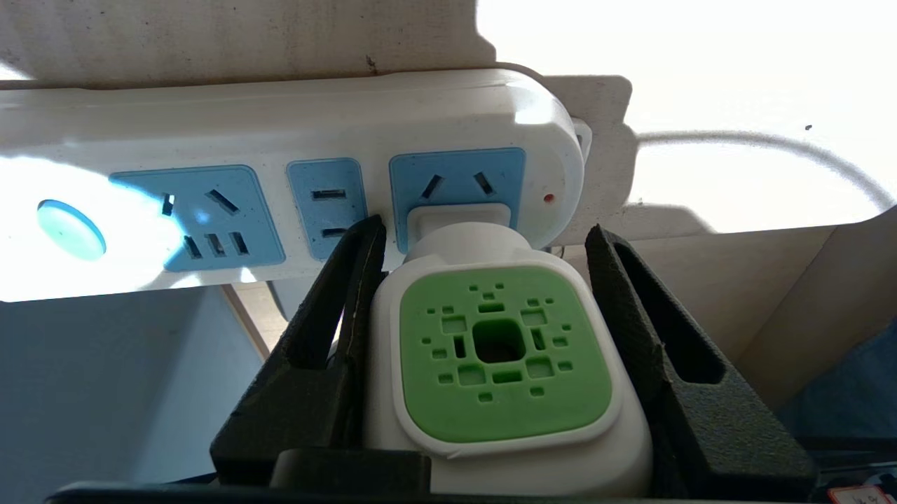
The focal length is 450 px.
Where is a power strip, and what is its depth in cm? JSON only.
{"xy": [194, 186], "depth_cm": 12.7}
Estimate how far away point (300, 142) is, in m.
0.121
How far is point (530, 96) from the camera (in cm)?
12.5
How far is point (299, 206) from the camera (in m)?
0.136
